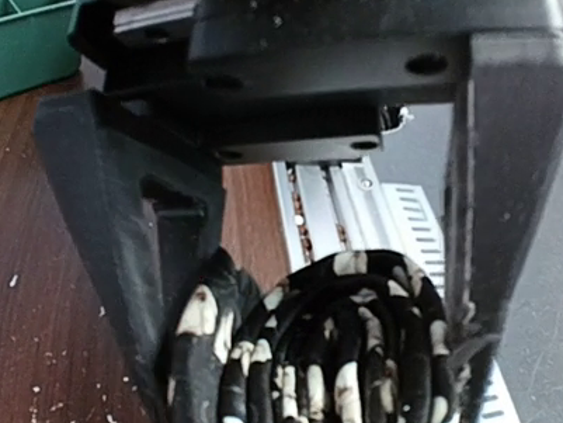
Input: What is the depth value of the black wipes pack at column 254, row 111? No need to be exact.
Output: I don't see a black wipes pack.
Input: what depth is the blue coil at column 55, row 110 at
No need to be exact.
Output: I can't find the blue coil in this picture.
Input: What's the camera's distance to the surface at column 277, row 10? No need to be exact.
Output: 0.08 m
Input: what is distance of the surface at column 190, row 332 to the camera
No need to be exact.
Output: 0.09 m
